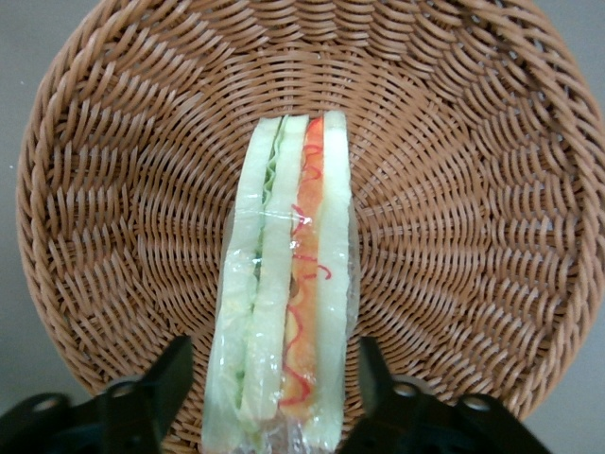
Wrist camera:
Gripper-to-sandwich at (289, 284) alignment offset, please. Answer in centimeters. Answer: right by 0.6 / up by 3.6
How much should the claw move across and up or down to aim at the round reddish-brown woven basket at (114, 190) in centimeters? Answer: left by 9.9 / up by 6.7
Along the approach direction, how far is the round reddish-brown woven basket at (114, 190) past the fingertips in centimeters? Answer: 6.3
